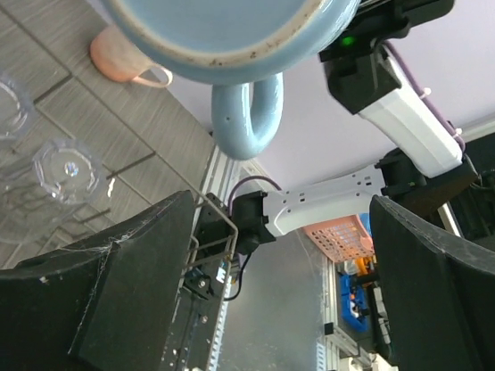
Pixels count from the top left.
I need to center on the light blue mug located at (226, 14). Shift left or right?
left
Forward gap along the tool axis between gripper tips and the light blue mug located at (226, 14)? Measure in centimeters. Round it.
2
